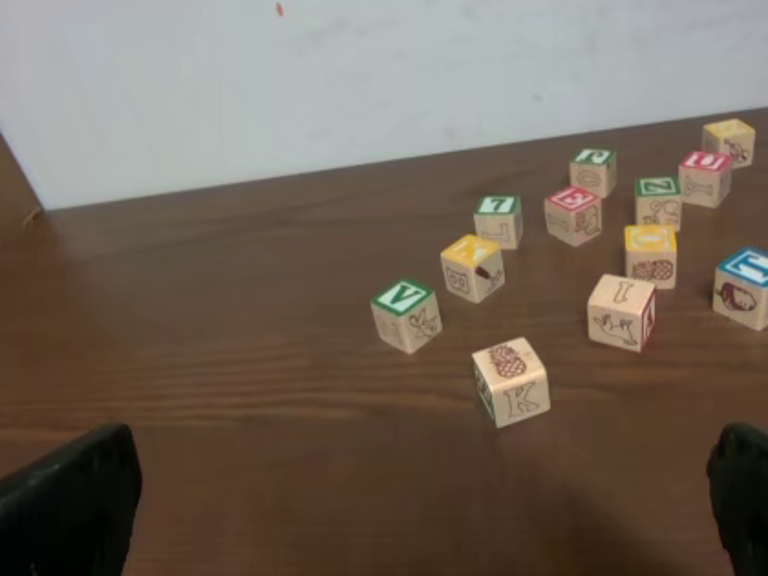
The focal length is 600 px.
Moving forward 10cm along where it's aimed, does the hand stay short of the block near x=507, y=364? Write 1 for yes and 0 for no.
1
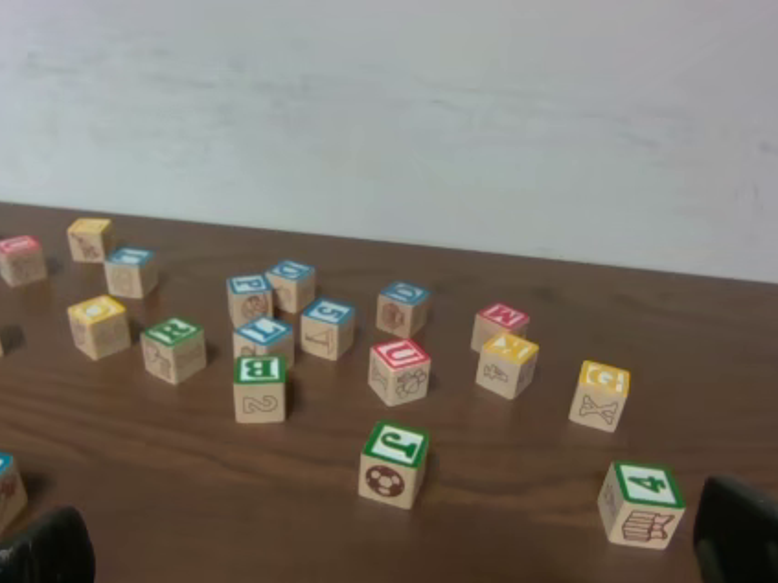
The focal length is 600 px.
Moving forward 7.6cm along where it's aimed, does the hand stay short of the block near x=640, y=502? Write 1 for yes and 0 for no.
1
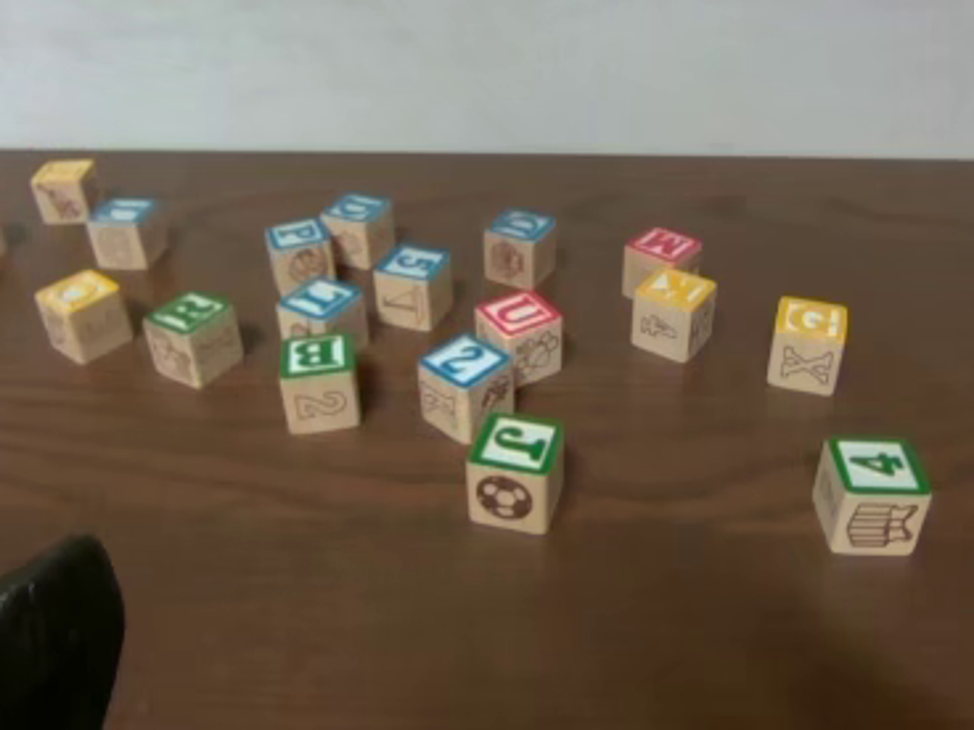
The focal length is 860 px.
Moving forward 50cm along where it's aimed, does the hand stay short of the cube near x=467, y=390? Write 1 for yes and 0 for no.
0
